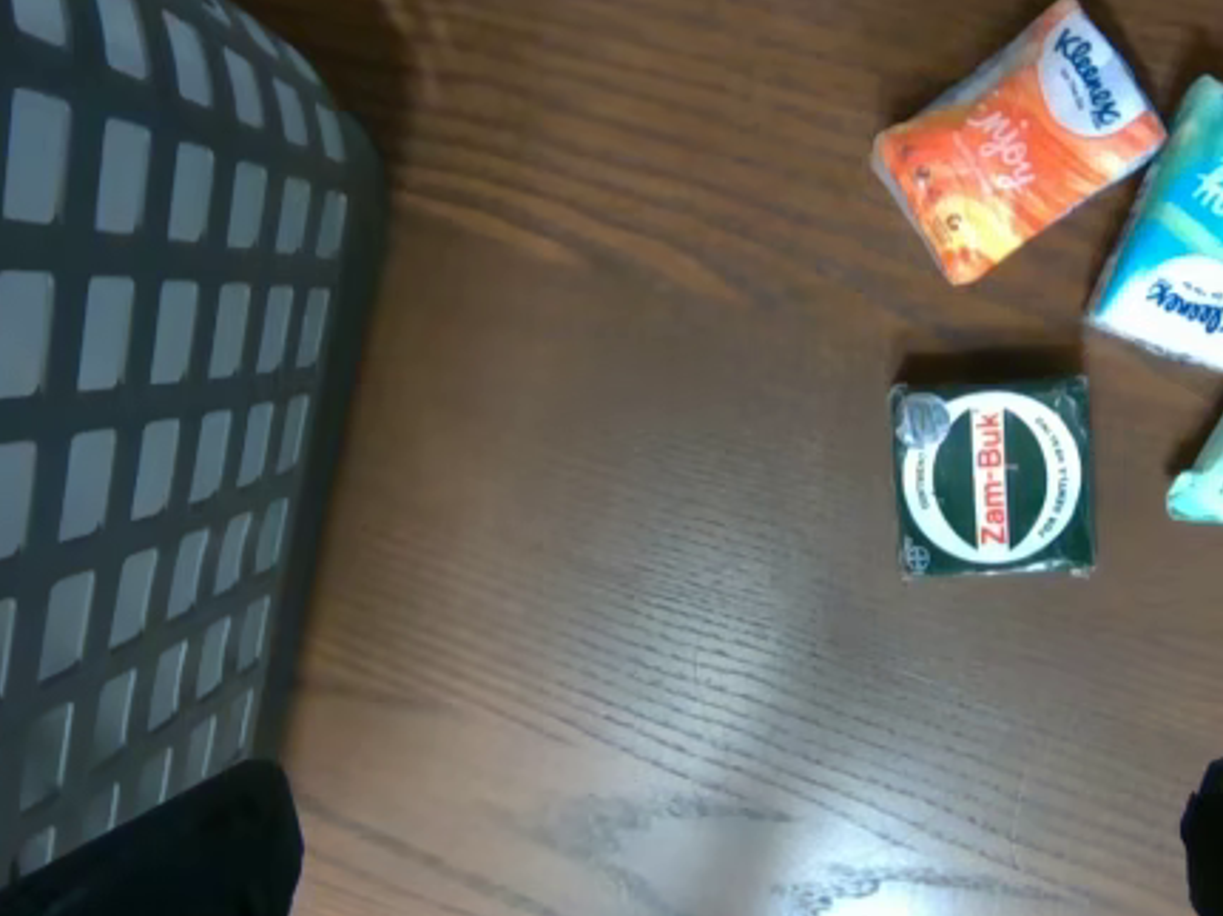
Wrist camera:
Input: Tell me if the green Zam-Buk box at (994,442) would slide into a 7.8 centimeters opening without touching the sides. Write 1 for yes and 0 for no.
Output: 1
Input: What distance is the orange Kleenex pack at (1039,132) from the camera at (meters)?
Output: approx. 0.269 meters
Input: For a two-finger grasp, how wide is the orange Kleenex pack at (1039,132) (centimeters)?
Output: approx. 4.8 centimeters
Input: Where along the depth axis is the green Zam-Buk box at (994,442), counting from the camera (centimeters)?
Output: approx. 29.3 centimeters
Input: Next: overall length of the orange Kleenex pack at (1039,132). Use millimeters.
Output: approx. 74 millimeters
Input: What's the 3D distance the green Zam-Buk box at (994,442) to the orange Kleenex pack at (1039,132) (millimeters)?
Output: approx. 93 millimeters
